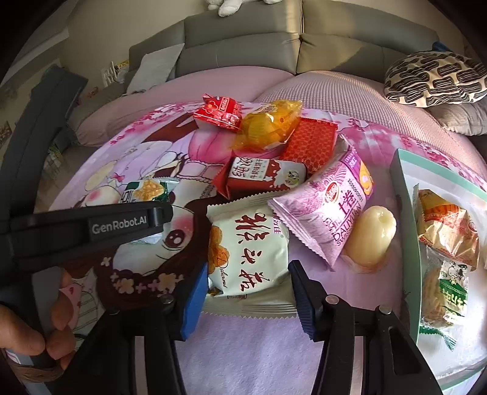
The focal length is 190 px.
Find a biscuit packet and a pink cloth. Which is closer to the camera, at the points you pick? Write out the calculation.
Biscuit packet: at (247, 249), depth: about 11.1 cm
Pink cloth: at (359, 97), depth: about 30.7 cm
Compare the depths: 11.1 < 30.7
Closer: biscuit packet
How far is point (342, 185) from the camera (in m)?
0.112
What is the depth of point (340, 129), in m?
0.231
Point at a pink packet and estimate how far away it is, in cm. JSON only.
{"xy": [322, 210], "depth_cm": 10.6}
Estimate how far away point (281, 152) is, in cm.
20.5
